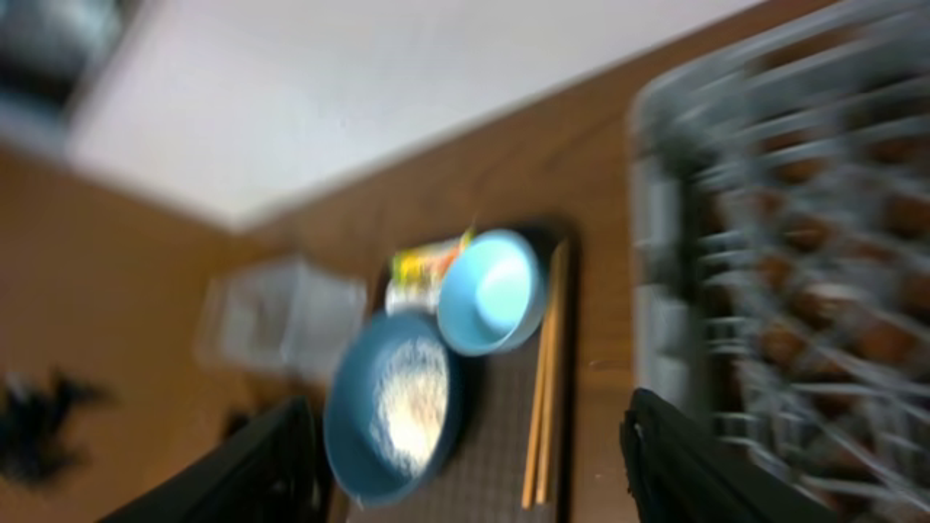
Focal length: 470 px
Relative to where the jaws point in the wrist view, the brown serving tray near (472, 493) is 32.4 centimetres down.
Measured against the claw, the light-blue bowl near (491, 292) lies right.
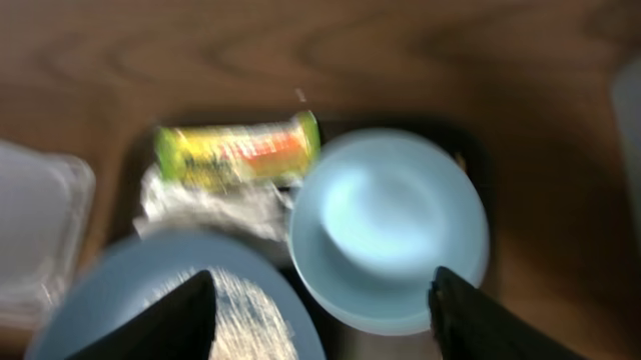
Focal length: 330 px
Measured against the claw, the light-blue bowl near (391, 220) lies right.
